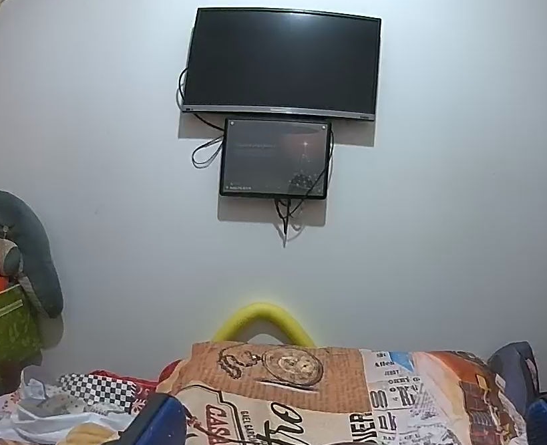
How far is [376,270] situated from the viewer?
156.6cm

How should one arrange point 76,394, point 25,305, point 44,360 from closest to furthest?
point 76,394 → point 25,305 → point 44,360

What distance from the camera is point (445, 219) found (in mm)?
1553

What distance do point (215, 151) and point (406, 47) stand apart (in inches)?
34.16

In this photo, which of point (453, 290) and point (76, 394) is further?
point (453, 290)

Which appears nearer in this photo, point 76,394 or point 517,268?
point 76,394

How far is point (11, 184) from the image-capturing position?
1.554 metres

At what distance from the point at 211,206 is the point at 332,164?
1.588ft

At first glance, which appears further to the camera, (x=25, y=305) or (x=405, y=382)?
(x=25, y=305)

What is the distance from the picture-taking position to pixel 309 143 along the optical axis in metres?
1.471

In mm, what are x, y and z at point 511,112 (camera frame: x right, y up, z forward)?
(999, 514, 1524)

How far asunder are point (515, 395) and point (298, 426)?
118.7 cm

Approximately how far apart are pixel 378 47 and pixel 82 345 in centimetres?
170.8

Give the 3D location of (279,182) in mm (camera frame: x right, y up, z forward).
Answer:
(19, 145, 1478)

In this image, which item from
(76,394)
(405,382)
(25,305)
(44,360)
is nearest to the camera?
(405,382)

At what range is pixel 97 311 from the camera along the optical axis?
1.580 m

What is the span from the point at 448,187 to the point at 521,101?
0.554 m

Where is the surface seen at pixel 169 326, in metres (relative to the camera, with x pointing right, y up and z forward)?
(-0.429, -0.400, 1.582)

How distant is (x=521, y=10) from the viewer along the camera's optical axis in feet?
4.902

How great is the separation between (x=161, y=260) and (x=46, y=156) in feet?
2.291

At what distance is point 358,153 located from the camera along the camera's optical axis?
5.067 ft

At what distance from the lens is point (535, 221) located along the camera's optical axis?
154.6 cm

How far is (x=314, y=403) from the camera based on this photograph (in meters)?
0.698
